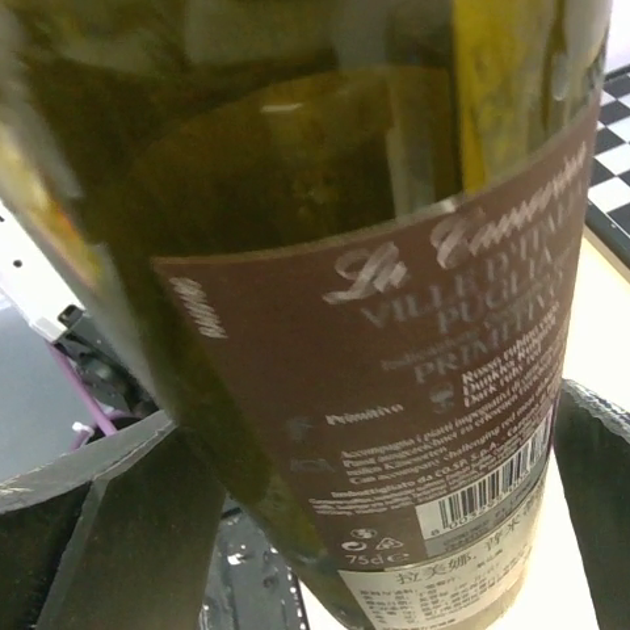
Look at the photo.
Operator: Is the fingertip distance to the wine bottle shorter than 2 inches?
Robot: no
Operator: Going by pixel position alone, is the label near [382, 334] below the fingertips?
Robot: No.
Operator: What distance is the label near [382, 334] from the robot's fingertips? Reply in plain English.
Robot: The label near [382, 334] is 3.3 inches away.
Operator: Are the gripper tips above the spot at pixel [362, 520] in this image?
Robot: Yes.
